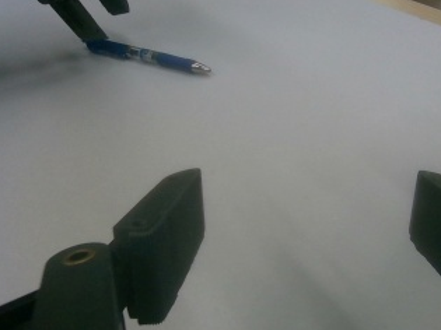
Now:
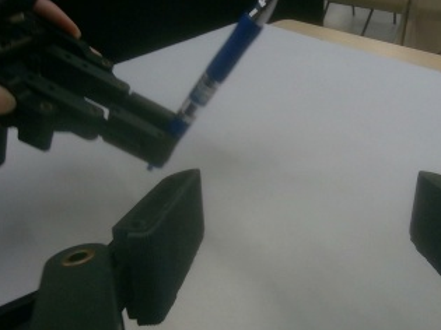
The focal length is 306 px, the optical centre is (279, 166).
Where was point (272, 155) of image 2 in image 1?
[236, 89]
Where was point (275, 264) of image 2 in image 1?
[227, 191]
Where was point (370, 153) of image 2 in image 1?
[337, 92]
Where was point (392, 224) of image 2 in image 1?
[349, 160]
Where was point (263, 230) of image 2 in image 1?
[219, 159]
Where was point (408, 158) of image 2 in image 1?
[373, 100]
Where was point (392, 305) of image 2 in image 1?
[338, 232]
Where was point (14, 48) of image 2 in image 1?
out of view
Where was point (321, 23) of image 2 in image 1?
out of view
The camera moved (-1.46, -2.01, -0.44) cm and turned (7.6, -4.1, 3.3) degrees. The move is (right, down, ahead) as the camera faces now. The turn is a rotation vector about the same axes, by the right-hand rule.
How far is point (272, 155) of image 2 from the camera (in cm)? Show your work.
Match in image 1: (236, 89)
Lens distortion: small
Without the rotation = (236, 89) rotated by (-7.6, 4.1, -3.3) degrees = (256, 133)
Parallax in y = 133 - 155 = -22 px
Pixels from centre = 133 - 166 = -33 px
Depth = (focal length · move down - pixels from centre · move ahead) / parallax = (306 · (-2.01) - (-33) · (-0.44)) / (-22) = (-615.06 - 14.52) / (-22) = -629.58 / (-22) = 28.6 cm
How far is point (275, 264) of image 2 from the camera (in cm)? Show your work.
Match in image 1: (227, 191)
Lens distortion: small
Without the rotation = (227, 191) rotated by (-7.6, 4.1, -3.3) degrees = (251, 234)
Parallax in y = 234 - 264 = -30 px
Pixels from centre = 234 - 166 = 68 px
Depth = (focal length · move down - pixels from centre · move ahead) / parallax = (306 · (-2.01) - 68 · (-0.44)) / (-30) = (-615.06 - (-29.92)) / (-30) = -585.14 / (-30) = 19.5 cm
